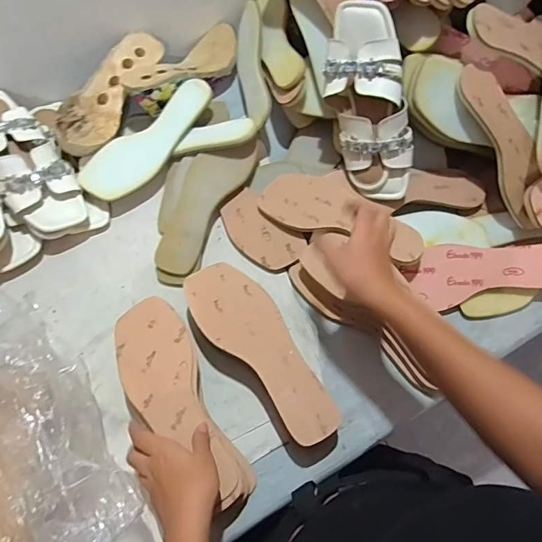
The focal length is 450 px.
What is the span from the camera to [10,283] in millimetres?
639

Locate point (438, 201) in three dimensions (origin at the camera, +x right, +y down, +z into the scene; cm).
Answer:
(24.8, -10.4, 64.5)

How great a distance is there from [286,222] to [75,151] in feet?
1.051

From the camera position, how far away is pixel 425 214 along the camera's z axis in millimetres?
645

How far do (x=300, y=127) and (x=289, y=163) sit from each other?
72mm

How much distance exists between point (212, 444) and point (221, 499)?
55 mm

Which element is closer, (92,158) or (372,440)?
(372,440)

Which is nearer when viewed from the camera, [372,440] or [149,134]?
[372,440]

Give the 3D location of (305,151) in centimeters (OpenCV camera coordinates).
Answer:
(5.5, -18.6, 69.1)

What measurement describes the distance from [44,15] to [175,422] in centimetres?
66.7

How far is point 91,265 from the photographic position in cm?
66.0

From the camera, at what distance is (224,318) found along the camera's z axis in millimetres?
549

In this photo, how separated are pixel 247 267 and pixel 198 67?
36.4cm

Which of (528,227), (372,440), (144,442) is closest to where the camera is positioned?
(144,442)

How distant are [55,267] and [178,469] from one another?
1.207ft

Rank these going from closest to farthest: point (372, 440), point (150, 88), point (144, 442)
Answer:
point (144, 442)
point (372, 440)
point (150, 88)

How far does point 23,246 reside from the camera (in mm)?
654

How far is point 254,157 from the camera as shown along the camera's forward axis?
670 millimetres

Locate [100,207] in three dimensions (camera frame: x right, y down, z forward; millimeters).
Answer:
(-251, -95, 680)

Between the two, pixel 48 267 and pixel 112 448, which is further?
pixel 48 267

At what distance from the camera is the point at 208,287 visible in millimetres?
567

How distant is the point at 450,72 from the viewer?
1.793 feet

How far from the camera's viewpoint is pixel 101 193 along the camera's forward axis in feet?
2.201
